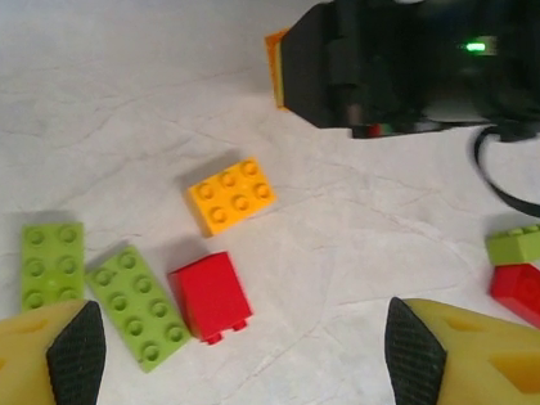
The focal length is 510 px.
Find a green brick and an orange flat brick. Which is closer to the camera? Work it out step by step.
Green brick: pixel (535, 241), depth ~ 36.0 cm
Orange flat brick: pixel (232, 196), depth ~ 30.6 cm
Compare the depths: 30.6 < 36.0
Closer: orange flat brick
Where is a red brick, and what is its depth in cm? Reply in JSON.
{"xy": [535, 297], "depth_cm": 35.8}
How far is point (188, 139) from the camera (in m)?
0.33
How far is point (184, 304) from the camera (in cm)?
27.7
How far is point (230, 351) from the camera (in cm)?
29.9
